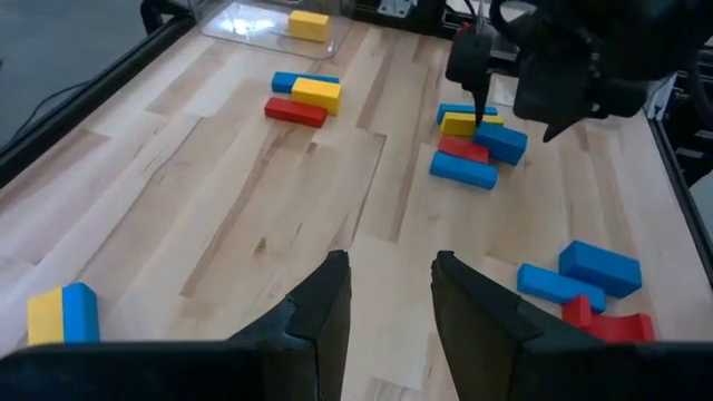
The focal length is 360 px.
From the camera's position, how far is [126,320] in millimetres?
298

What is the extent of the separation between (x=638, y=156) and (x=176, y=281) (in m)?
0.58

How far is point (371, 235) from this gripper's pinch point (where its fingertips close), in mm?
260

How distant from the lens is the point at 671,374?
36 mm

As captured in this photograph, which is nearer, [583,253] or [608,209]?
[583,253]

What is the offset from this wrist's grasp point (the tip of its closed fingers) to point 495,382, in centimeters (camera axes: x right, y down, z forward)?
(1.5, 1.4, -4.3)

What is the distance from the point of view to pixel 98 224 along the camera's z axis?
0.35 meters

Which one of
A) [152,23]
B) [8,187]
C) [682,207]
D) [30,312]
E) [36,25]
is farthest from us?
[36,25]

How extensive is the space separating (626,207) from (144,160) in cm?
56.1

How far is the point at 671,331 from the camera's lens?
1.085ft

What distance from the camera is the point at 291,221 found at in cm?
37.2

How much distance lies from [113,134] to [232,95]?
151mm

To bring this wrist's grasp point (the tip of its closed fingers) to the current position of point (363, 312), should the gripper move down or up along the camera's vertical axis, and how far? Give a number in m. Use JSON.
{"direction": "down", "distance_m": 0.077}

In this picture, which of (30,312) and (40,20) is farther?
(40,20)

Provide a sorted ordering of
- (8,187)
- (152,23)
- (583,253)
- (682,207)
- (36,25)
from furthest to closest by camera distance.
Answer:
(36,25) > (152,23) > (682,207) > (8,187) > (583,253)

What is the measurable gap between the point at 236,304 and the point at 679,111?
768mm

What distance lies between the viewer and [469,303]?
0.07 m

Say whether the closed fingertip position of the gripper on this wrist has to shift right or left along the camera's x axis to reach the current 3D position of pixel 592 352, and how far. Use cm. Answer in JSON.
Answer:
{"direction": "right", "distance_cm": 1.8}

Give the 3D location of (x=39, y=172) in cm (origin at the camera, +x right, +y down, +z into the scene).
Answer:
(-34.3, -3.4, 38.3)

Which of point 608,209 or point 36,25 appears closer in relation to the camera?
point 608,209

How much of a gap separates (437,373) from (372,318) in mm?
69

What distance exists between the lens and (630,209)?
0.42 m

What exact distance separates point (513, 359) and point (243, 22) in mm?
667

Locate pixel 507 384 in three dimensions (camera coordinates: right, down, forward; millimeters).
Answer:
(25, 31, 62)

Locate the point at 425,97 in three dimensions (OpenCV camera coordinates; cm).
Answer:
(9.4, -15.4, 52.1)

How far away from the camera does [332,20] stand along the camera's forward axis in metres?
0.58

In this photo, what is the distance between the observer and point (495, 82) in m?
0.55
